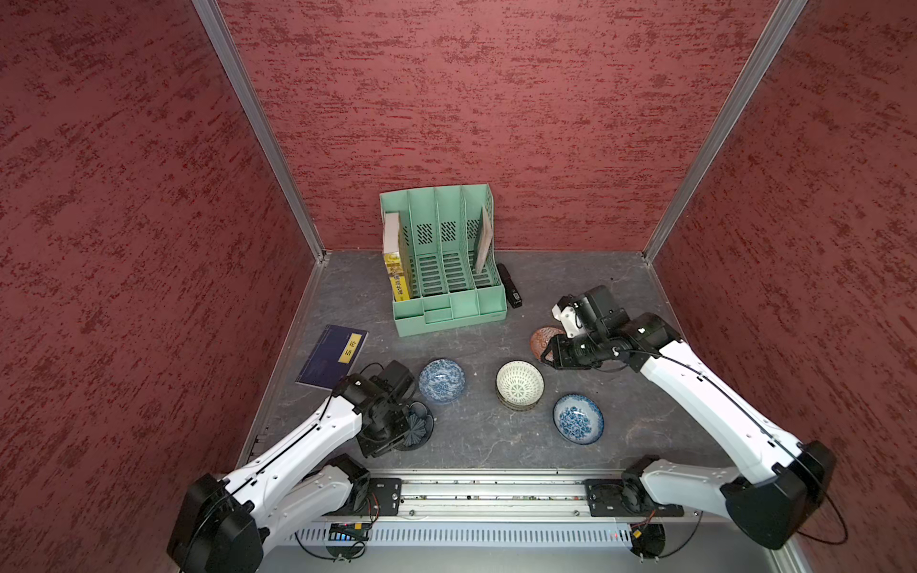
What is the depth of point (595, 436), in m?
0.810
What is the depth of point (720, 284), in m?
0.932
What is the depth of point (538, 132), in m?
0.925
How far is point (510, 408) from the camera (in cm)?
82.3
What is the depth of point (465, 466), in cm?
80.2
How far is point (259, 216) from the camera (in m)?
0.926
